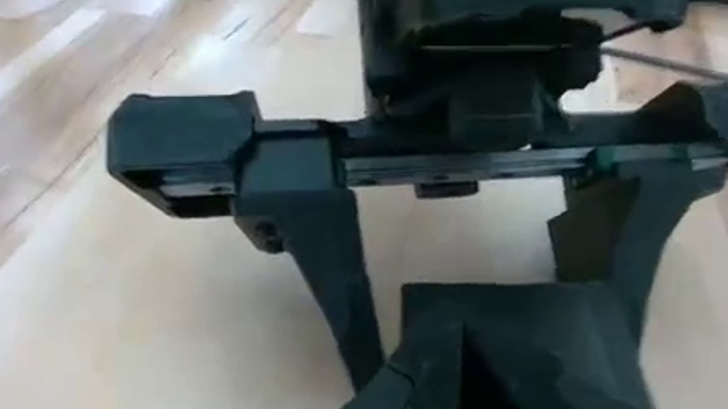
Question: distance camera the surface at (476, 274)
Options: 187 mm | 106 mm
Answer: 187 mm

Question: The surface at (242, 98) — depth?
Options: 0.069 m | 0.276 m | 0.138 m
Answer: 0.138 m

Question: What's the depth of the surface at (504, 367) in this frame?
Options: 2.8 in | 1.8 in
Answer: 2.8 in

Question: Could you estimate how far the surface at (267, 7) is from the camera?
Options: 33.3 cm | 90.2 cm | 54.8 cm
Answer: 33.3 cm

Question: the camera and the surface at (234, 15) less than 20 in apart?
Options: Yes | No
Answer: Yes

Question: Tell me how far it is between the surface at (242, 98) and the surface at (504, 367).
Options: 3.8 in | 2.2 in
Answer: 3.8 in

